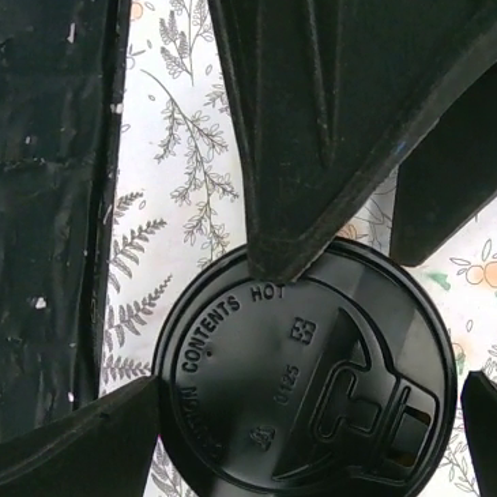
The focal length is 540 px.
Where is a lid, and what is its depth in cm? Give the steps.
Pixel: (311, 388)
Endpoints: (160, 403), (457, 382)
Apparent size = sqrt((457 - 160)^2 + (403 - 382)^2) = 298 px
Actual size: about 8.1 cm
Distance from the camera = focal length * actual size / apparent size = 540 * 8.1 / 298 = 14.7 cm
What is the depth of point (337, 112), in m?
0.117
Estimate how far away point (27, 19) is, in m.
0.294
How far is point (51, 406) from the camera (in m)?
0.277
